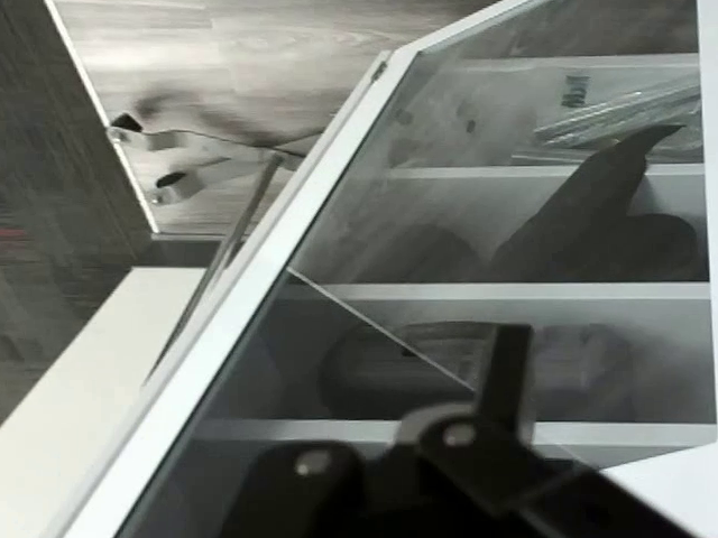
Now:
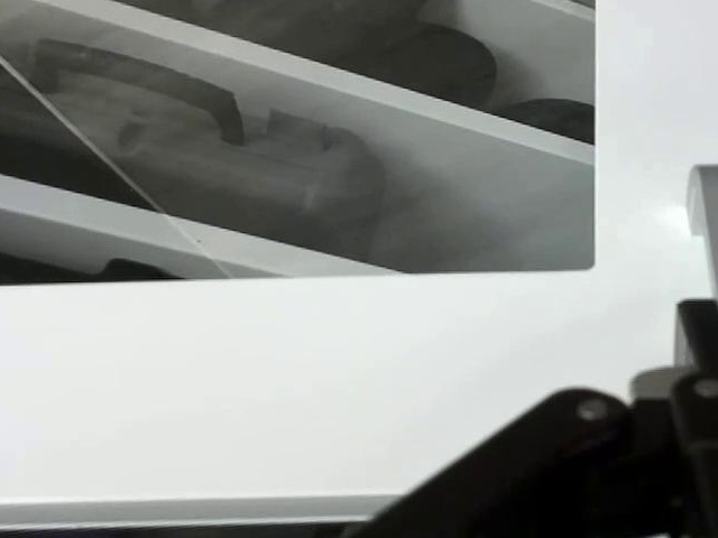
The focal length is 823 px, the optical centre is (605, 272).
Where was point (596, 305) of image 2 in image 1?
[717, 460]
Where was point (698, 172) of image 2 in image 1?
out of view
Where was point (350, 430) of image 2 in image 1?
out of view
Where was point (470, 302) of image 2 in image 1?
[659, 471]
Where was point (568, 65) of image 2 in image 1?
out of view
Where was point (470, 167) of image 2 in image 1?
[689, 325]
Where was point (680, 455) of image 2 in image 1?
on the gripper
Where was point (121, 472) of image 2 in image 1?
out of view
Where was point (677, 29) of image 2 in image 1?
out of view
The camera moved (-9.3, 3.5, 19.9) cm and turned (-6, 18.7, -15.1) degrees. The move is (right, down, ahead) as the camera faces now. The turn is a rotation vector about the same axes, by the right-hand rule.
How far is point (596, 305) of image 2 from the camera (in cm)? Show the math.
Same point in image 1: (717, 460)
Lens distortion: small
Without the rotation = (717, 460) rotated by (6, -18.7, 15.1) degrees = (407, 361)
Shift in x = 407 - 596 = -189 px
Pixels from centre = 407 - 605 = -198 px
Depth = (focal length * move right - pixels from centre * move ahead) / shift = (823 * (-9.3) - (-198) * 19.9) / (-189) = (-7653.9 - (-3940.2)) / (-189) = -3713.7 / (-189) = 19.6 cm
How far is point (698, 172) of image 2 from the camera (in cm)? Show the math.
Same point in image 1: out of view, so can't triangulate
Estimated depth: about 19.9 cm
